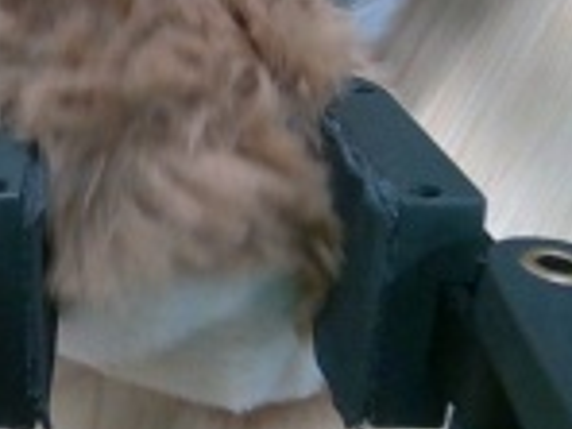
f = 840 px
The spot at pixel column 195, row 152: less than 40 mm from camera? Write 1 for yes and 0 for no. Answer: 0
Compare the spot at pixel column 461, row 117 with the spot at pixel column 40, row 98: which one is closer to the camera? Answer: the spot at pixel column 40, row 98
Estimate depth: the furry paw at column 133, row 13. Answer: 86 mm
